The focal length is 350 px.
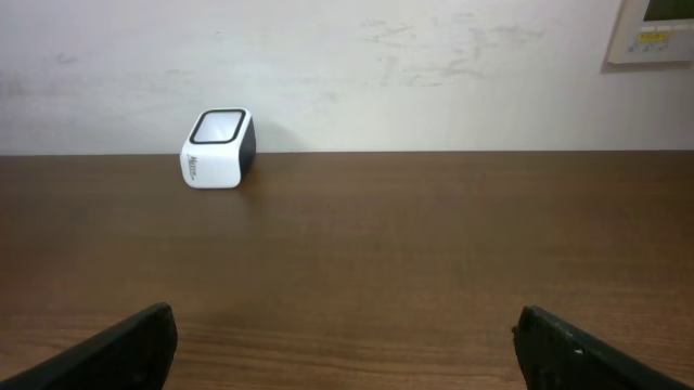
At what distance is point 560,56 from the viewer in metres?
0.53

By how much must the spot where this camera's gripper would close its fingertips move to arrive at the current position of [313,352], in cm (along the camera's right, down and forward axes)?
(-2.4, 9.2, 18.4)

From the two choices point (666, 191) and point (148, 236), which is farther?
point (666, 191)

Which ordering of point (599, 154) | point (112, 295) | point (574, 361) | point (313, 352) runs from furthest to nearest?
point (599, 154), point (112, 295), point (313, 352), point (574, 361)

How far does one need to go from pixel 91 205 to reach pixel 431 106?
1.788 ft

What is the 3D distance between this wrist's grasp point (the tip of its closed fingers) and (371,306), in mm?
234

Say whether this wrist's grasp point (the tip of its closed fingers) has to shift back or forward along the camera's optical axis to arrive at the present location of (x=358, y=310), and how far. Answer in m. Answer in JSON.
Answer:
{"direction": "forward", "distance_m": 0.220}

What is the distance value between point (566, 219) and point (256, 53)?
1.668 feet

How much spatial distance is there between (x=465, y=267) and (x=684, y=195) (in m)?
0.34

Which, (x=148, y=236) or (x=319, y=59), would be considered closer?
(x=148, y=236)

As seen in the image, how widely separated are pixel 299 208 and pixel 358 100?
23.1 centimetres

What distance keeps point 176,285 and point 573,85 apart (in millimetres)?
626

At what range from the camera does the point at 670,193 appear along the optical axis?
0.46 m

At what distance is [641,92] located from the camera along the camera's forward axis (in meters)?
0.55

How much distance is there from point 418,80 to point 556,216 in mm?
291

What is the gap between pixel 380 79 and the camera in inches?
22.64

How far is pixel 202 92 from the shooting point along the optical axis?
0.61m

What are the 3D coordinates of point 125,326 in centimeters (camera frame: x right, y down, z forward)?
(-4.8, 2.9, 7.6)

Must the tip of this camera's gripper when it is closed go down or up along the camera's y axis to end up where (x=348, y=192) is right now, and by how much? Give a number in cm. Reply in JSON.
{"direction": "up", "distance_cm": 3.7}

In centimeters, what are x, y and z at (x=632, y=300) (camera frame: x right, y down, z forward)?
(25.5, 9.5, 30.8)

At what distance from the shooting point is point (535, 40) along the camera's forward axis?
526 millimetres

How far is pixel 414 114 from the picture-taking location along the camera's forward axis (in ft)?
1.96

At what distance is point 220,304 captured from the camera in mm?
329

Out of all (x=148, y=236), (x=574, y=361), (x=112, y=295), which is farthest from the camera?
(x=148, y=236)

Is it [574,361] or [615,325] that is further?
[615,325]

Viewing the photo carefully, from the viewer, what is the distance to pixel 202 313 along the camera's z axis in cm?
32.0

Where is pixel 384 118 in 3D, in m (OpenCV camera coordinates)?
(0.070, -0.129, 0.606)
